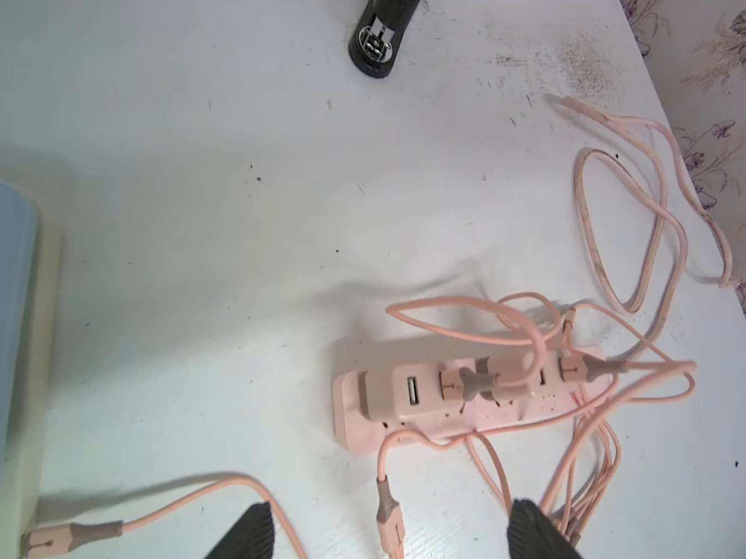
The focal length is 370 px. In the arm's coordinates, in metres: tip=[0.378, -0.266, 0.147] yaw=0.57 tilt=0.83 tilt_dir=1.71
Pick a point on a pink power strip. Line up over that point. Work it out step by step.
Pink power strip: at (358, 434)
Spot straight below the gripper: (298, 464)
Offset right in the picture: about 0.029 m
Offset up in the picture: about 0.017 m
Picture right, in the arm's axes = (cos(yaw), sin(yaw)) = (cos(0.57), sin(0.57)) = (0.842, 0.540)
Picture up, in the arm's axes = (-sin(yaw), cos(yaw)) = (-0.540, 0.842)
Move = offset right * picture right + offset up * picture up = 0.029 * (0.842, 0.540) + 0.017 * (-0.540, 0.842) = (0.015, 0.030) m
New position = tip + move = (0.378, -0.266) + (0.015, 0.030) = (0.393, -0.236) m
Length of the move = sqrt(0.015^2 + 0.030^2) = 0.034 m
Lined up to begin with (within 0.02 m)? 0.034 >= 0.02, so no
